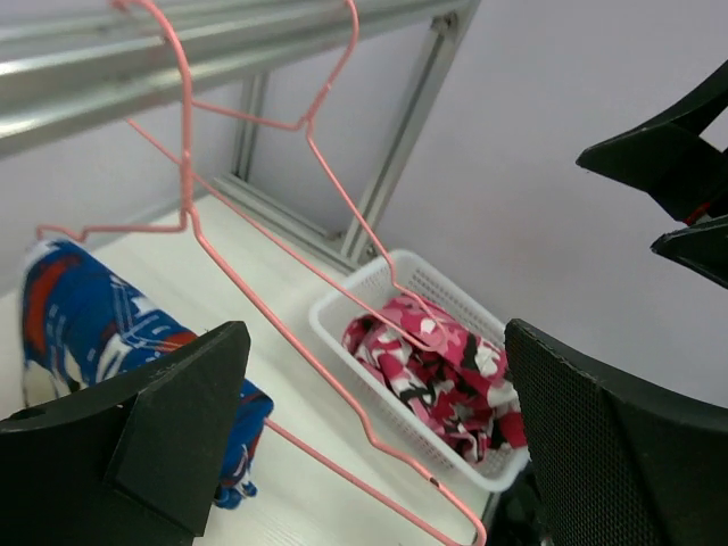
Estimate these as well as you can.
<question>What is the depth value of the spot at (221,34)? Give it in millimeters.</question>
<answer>About 205 mm.</answer>
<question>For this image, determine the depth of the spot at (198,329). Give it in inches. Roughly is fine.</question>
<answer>Its depth is about 26 in.</answer>
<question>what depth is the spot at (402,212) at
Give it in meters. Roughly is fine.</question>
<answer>Around 0.80 m.</answer>
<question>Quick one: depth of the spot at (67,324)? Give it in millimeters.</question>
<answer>Estimated at 332 mm.</answer>
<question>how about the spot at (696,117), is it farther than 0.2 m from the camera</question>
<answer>yes</answer>
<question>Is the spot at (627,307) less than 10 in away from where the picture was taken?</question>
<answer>no</answer>
